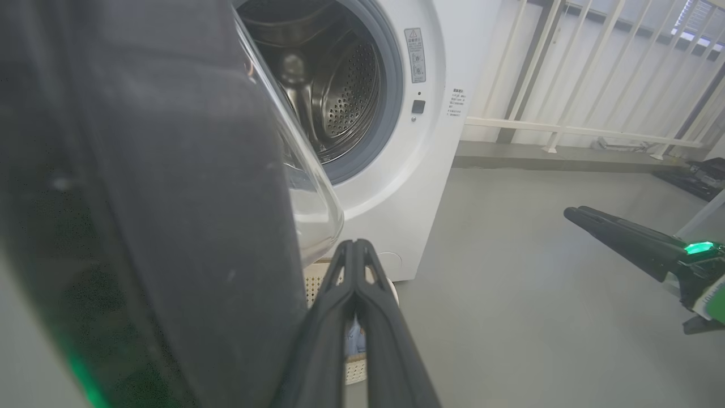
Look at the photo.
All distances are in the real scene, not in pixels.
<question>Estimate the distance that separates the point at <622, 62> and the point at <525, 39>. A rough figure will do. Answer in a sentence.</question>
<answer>In the real scene, the point at <622, 62> and the point at <525, 39> are separated by 49 cm, point to point.</answer>
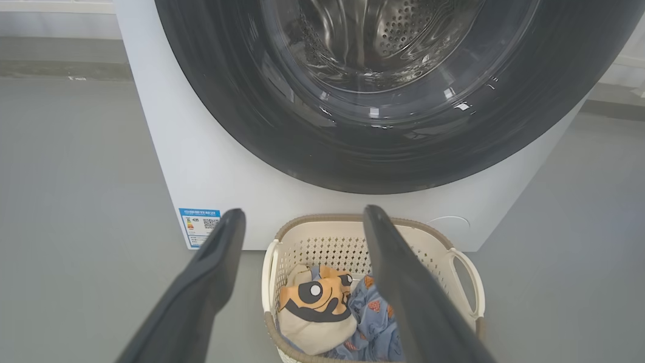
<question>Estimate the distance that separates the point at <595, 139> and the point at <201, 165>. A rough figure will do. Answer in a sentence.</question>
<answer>In the real scene, the point at <595, 139> and the point at <201, 165> are separated by 134 cm, point to point.</answer>
